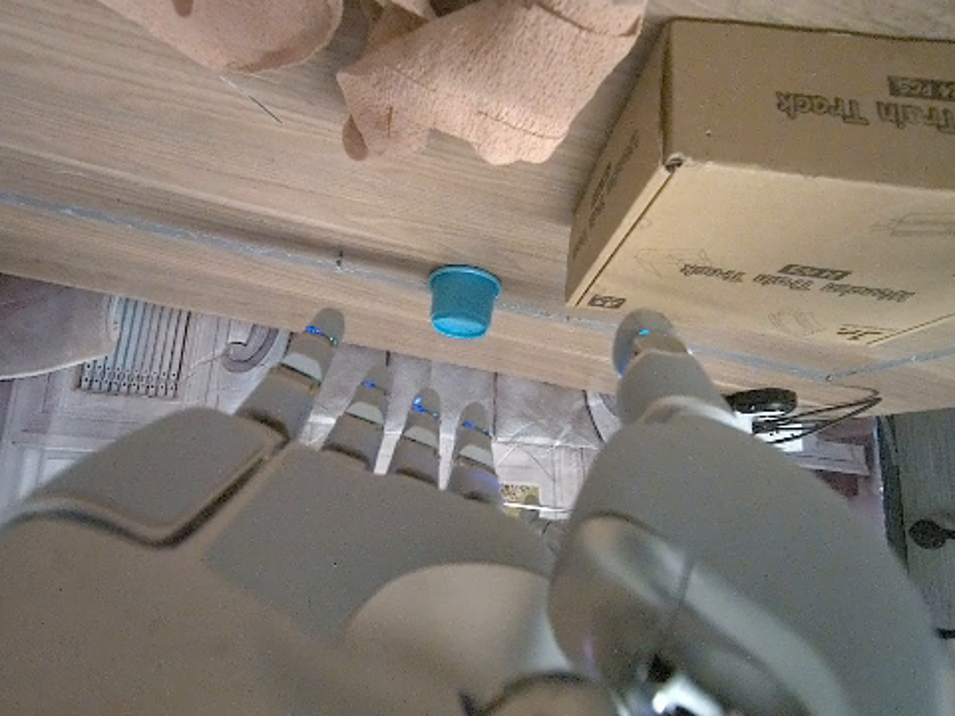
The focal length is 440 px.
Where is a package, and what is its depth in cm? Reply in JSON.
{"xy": [824, 201], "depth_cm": 18.1}
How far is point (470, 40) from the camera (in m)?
0.16
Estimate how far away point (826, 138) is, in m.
0.17
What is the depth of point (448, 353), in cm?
68.5
